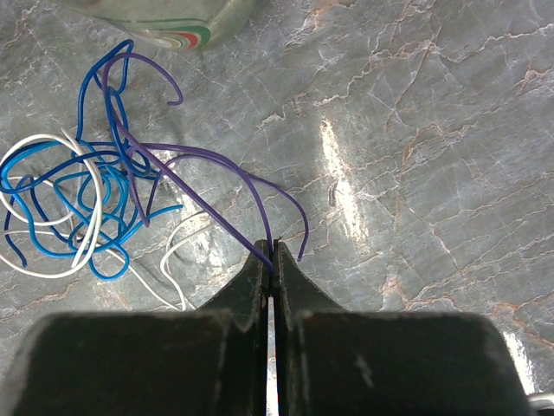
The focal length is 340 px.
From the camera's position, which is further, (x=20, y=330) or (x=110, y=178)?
(x=20, y=330)

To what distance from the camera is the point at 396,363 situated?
3.1cm

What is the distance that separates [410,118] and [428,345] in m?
0.167

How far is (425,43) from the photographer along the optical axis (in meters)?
0.167

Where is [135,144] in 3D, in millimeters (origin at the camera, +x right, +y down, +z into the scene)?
(-73, -33, 175)

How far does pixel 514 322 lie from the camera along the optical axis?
211 mm

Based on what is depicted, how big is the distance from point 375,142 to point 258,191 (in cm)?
6.9

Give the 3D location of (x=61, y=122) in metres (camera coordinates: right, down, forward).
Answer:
(-0.119, -0.047, 0.185)

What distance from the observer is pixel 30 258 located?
0.693 feet

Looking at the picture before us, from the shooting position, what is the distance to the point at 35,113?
184mm

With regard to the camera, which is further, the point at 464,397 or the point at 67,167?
the point at 67,167

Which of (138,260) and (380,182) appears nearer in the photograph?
(380,182)

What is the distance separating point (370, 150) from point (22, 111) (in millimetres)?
192

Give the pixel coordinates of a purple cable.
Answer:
[209, 204]

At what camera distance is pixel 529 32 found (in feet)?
0.536

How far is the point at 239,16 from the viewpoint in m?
0.136

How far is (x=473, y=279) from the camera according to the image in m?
0.204

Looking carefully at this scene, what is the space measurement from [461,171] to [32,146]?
0.236m
